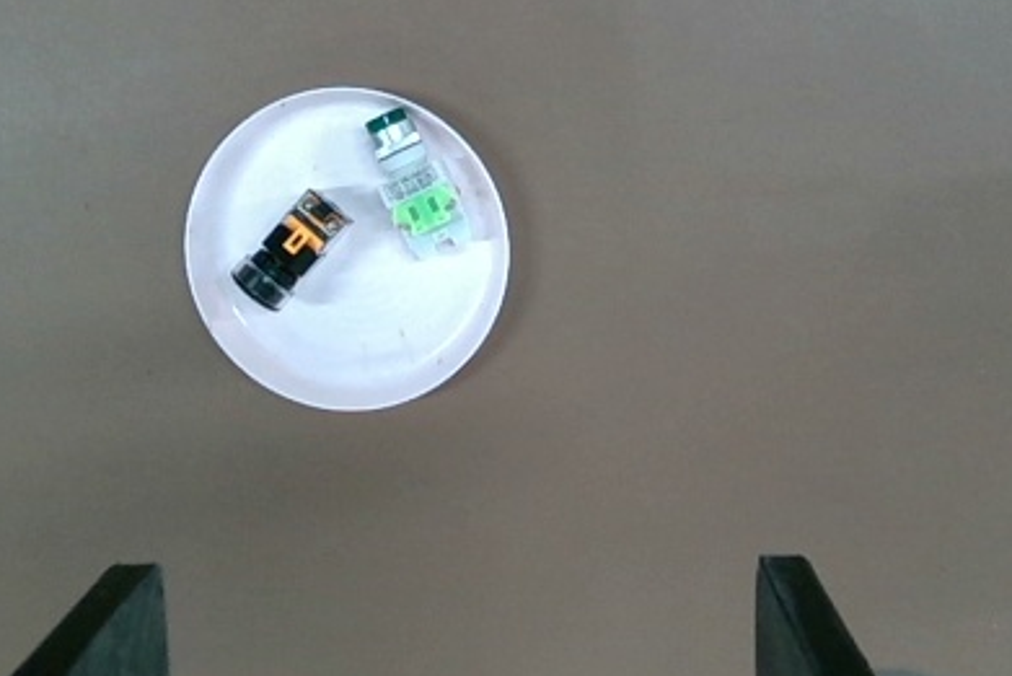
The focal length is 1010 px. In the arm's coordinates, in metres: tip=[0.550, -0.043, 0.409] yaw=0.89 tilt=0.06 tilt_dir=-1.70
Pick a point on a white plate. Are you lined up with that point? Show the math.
White plate: pixel (376, 327)
Spot straight below the gripper: (549, 224)
Offset right in the picture ~ -0.102 m
Offset up in the picture ~ -0.058 m
Picture right, in the arm's axes = (cos(yaw), sin(yaw)) = (cos(0.89), sin(0.89)) = (0.629, 0.777)
Picture up, in the arm's axes = (-sin(yaw), cos(yaw)) = (-0.777, 0.629)
Move = offset right * picture right + offset up * picture up = -0.102 * (0.629, 0.777) + (-0.058) * (-0.777, 0.629) = (-0.019, -0.116) m
New position = tip + move = (0.550, -0.043) + (-0.019, -0.116) = (0.531, -0.159) m
Distance to move = sqrt((-0.019)**2 + (-0.116)**2) = 0.118 m
Lined up (within 0.02 m)? 0.118 >= 0.02, so no
